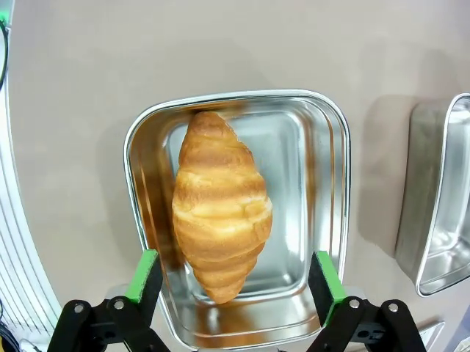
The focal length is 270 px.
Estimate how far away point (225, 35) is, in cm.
17.3
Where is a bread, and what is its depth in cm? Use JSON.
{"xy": [222, 207], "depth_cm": 16.0}
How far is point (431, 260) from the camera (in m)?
0.227
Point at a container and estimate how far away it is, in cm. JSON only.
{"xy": [294, 131], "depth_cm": 18.8}
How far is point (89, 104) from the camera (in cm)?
17.9
